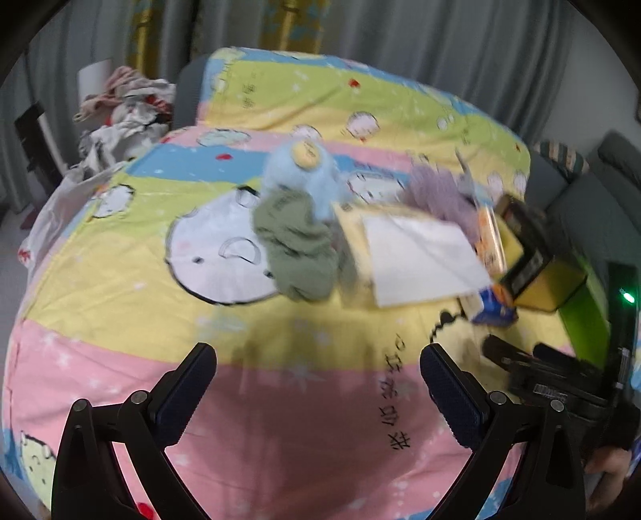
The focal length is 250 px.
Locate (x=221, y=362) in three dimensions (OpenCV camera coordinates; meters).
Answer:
(-0.065, 0.060, 0.151)

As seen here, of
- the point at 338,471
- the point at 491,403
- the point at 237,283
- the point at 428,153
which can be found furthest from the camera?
the point at 428,153

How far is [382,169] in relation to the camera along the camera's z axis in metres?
0.40

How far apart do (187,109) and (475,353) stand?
26.78 inches

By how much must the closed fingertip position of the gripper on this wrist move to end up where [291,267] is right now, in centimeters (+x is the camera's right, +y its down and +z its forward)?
(-1.9, -3.9, 4.8)

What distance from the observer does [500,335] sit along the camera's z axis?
0.677 feet

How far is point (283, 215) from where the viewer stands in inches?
7.48

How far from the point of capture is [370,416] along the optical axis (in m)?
0.14

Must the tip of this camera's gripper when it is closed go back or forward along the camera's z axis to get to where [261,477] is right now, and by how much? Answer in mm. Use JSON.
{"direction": "back", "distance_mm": 27}

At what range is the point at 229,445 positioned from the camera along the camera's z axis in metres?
0.11

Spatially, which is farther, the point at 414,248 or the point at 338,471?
the point at 414,248

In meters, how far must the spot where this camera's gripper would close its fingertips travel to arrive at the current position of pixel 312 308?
0.07

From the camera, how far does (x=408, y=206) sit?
0.25 meters

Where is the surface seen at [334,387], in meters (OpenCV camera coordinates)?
(0.011, 0.077, 0.155)

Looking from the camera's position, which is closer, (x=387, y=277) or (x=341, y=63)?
(x=387, y=277)

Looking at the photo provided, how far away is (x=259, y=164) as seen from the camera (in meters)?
0.34

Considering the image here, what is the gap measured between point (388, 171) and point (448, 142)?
0.936ft

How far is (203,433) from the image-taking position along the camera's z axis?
11.5 centimetres

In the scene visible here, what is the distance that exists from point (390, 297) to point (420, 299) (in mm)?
23

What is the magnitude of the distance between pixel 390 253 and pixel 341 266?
1.85 inches

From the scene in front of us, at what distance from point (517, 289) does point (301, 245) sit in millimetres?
264

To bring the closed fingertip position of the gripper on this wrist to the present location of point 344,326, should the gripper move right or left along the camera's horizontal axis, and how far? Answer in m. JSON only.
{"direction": "right", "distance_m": 0.021}

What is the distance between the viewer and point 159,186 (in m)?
0.26

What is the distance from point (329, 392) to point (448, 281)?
119 mm

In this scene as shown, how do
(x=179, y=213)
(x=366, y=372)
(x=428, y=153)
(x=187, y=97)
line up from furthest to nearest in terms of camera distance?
(x=428, y=153) → (x=187, y=97) → (x=179, y=213) → (x=366, y=372)

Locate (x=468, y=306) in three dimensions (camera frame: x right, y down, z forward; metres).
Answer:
(0.143, 0.031, 0.202)

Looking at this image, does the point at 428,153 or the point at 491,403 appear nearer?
the point at 491,403
